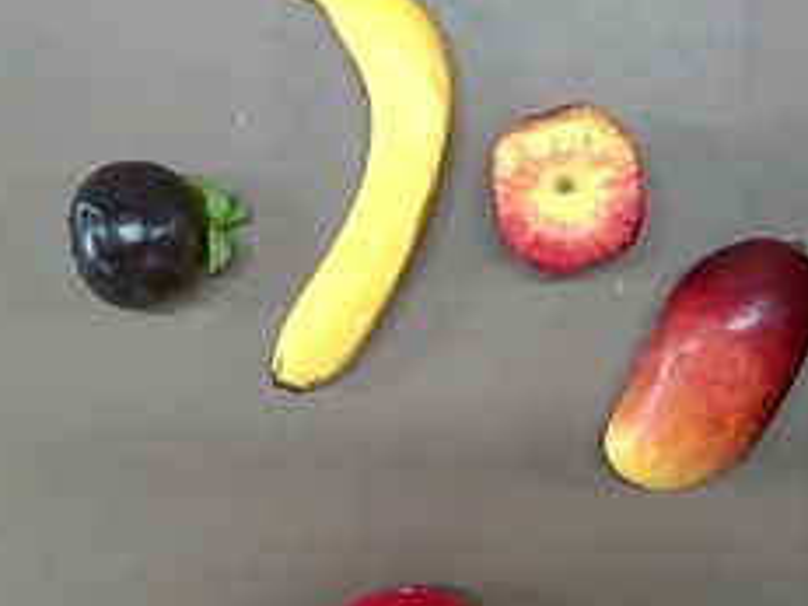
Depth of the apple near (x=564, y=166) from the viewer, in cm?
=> 55.0 centimeters
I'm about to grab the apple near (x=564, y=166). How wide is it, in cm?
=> 6.1 centimeters
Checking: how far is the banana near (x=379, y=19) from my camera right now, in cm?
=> 58.1 centimeters
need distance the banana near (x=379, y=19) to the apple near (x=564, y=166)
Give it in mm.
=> 105 millimeters
